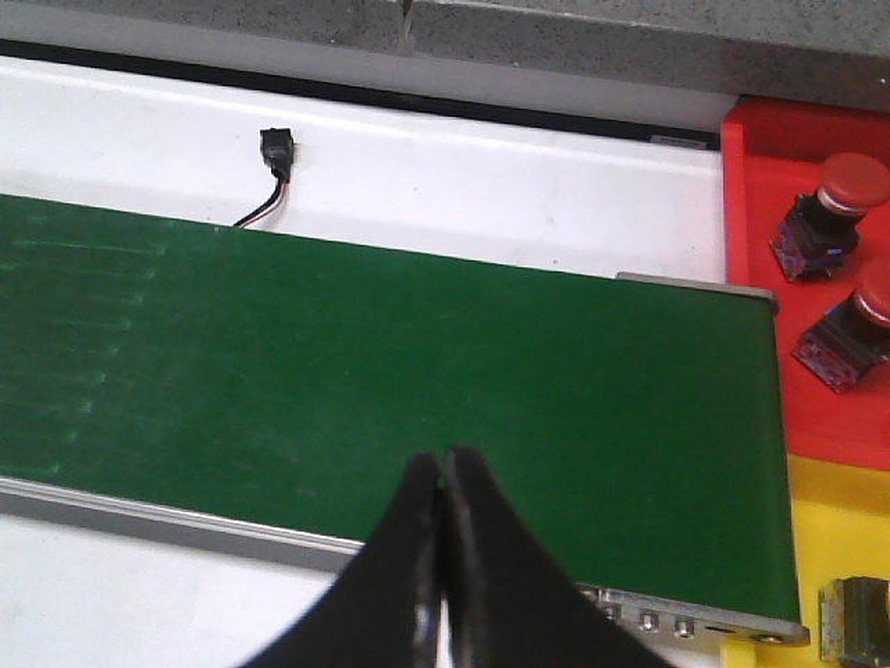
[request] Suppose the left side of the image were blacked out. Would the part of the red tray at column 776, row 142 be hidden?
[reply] no
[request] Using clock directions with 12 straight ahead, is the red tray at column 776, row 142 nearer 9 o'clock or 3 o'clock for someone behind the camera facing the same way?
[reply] 3 o'clock
